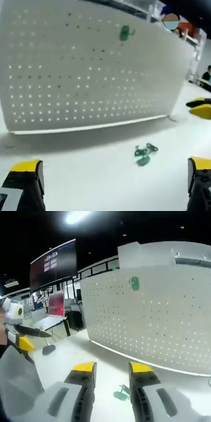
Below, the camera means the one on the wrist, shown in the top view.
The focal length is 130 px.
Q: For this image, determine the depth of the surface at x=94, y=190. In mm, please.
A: The depth is 259 mm.
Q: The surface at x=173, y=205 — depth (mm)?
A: 229 mm.
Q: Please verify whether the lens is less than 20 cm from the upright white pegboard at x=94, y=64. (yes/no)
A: no
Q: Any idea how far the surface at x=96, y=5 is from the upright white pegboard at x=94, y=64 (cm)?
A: It's about 15.3 cm.
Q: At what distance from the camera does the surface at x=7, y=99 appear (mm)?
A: Approximately 278 mm.
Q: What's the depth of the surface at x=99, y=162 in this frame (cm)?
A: That's 33.4 cm.
